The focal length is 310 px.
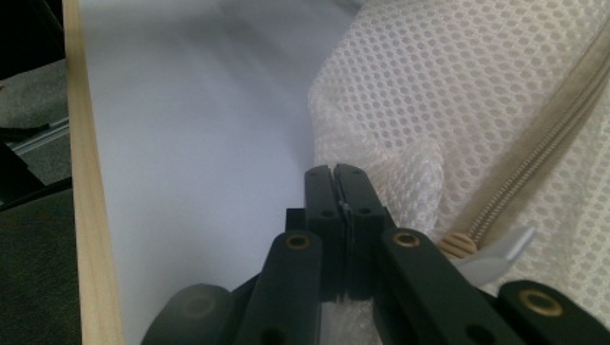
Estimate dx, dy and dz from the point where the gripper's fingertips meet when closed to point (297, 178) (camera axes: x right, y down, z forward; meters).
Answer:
(-0.012, -0.003, 0.033)

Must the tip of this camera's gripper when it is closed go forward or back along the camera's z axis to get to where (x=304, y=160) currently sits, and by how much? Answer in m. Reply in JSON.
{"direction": "forward", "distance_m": 0.041}

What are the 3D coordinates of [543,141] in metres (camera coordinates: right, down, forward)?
(0.096, -0.012, 0.124)

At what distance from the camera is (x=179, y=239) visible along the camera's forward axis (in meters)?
0.139

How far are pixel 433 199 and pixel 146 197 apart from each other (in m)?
0.131

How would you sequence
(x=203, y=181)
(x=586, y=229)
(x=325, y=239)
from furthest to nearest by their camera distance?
(x=203, y=181), (x=586, y=229), (x=325, y=239)

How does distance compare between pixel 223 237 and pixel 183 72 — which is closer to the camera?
pixel 223 237

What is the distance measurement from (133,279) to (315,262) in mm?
106

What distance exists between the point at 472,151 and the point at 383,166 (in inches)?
1.41

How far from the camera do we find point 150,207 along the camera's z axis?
151 millimetres

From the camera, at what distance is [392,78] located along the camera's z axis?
150 mm

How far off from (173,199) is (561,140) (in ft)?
0.562

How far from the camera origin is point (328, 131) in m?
0.142

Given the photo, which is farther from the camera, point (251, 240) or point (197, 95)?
point (197, 95)

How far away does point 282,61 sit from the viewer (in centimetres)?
19.8

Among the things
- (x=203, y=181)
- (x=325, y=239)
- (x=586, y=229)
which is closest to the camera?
(x=325, y=239)

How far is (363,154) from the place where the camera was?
0.131 meters

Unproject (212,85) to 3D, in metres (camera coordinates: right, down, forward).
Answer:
(-0.057, -0.054, 0.193)

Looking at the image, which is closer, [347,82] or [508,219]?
[508,219]

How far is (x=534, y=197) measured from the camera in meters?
0.113

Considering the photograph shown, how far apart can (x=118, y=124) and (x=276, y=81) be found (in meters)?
0.098

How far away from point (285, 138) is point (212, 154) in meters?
0.039

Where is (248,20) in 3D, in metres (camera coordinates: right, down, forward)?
(-0.041, -0.111, 0.228)

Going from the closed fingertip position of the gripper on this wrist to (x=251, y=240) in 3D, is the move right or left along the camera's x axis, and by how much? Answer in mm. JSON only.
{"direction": "left", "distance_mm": 32}

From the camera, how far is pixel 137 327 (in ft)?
0.401

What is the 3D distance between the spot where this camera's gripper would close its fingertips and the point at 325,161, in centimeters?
2.3

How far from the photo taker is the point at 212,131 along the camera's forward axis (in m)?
0.172
